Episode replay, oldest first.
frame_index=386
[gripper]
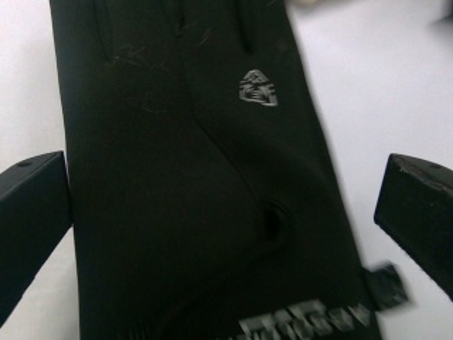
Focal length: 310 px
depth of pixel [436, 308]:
0.130 metres
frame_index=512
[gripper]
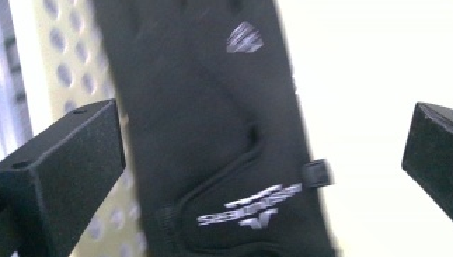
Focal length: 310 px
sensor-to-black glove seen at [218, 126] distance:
0.145 metres
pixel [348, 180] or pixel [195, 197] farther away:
pixel [348, 180]
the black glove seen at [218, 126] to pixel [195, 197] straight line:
0.034 metres
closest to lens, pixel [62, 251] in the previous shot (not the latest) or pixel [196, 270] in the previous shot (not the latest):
pixel [196, 270] in the previous shot (not the latest)
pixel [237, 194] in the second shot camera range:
0.141 metres
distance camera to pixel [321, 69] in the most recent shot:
0.176 metres
